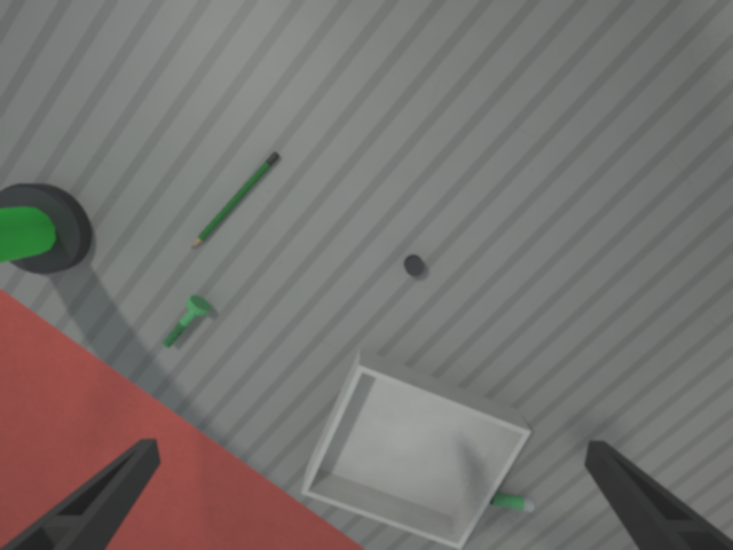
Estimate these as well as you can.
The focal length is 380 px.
[INFO] camera range to the tray near 412,450: 45 centimetres.
[INFO] farther target (the battery near 512,502, the bolt near 195,308): The battery.
[INFO] camera proximity the spot at 679,425 vs the cap near 414,265: The cap near 414,265.
[INFO] depth order the spot at 47,338 vs the spot at 237,147 - farther: The spot at 47,338.
[INFO] estimated 3D distance, the pen near 237,197 to the spot at 282,275: 9 centimetres.
